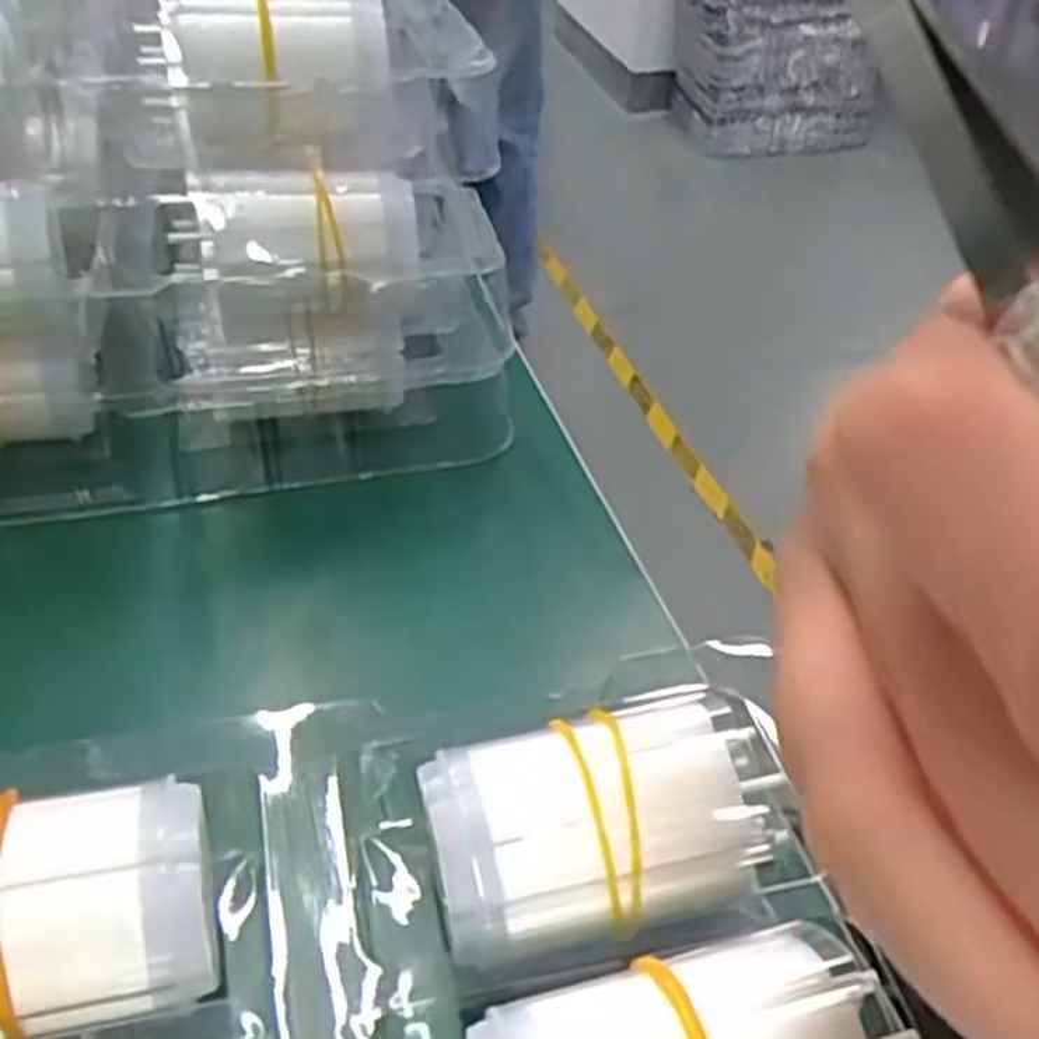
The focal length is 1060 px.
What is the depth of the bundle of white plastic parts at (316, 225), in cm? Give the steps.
Opposite edges: (197, 220), (417, 230)
Actual span ≈ 5.9 cm
Span in pixels = √((417 - 197)² + (230 - 220)²) = 220 px
Depth = focal length × actual span / span in pixels = 1060 × 5.9 / 220 = 28.4 cm
